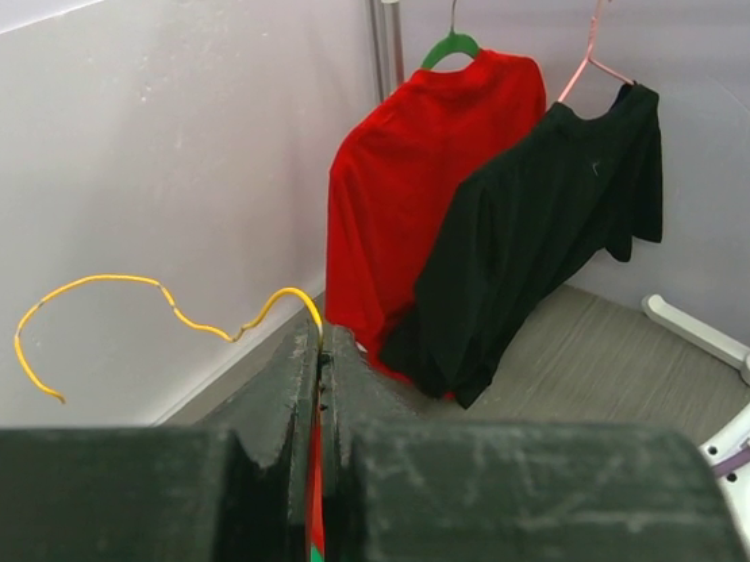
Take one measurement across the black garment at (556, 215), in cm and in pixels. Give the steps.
Real span ≈ 50.0 cm
Edges: (385, 364), (659, 127)
Span in pixels = √((659 - 385)² + (364 - 127)²) = 362 px
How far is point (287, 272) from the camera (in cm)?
104.9
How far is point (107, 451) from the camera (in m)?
0.03
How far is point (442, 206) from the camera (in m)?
0.84
